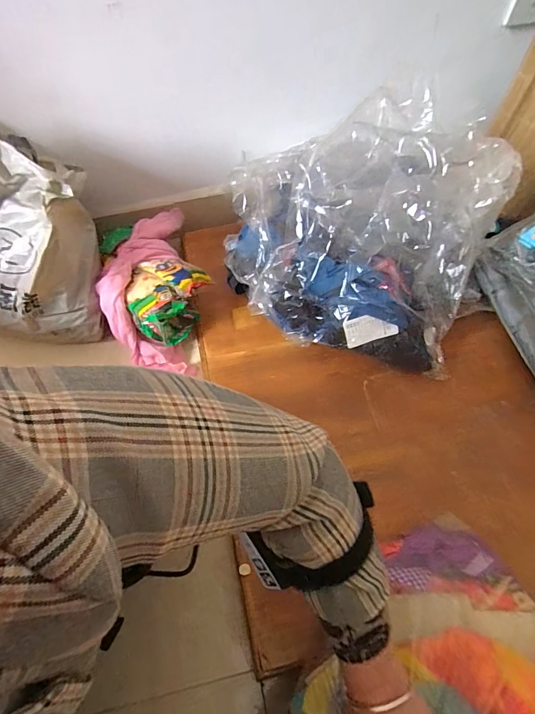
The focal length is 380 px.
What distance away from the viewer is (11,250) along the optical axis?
57.9 centimetres

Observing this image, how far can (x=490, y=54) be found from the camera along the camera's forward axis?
65.0cm

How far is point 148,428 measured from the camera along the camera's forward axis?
0.190 m

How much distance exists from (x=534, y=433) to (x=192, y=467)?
604 millimetres

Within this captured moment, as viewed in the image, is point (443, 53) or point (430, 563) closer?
point (430, 563)

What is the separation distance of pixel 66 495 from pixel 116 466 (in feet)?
0.133

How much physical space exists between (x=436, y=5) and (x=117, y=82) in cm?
52.8

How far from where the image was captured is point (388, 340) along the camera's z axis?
0.609 meters

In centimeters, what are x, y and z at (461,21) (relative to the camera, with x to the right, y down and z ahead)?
(31.6, -54.7, 62.0)

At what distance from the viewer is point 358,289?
0.566 m

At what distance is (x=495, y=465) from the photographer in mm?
582

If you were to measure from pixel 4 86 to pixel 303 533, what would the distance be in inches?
30.30

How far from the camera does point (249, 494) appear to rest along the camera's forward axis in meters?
0.228

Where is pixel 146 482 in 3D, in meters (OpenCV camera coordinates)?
(-0.058, 0.060, 0.181)

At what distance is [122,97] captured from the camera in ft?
2.179

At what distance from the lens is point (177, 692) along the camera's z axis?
0.493 meters

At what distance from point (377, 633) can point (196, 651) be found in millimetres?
336

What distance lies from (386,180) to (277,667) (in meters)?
0.652

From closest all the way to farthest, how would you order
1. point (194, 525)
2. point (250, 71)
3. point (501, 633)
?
point (194, 525)
point (501, 633)
point (250, 71)

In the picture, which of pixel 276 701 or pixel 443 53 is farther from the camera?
pixel 443 53

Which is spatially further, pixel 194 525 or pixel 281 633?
pixel 281 633

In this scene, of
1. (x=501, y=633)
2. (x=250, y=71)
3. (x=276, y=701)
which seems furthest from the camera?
(x=250, y=71)

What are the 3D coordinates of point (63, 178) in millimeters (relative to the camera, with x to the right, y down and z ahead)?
(-274, -239, 513)
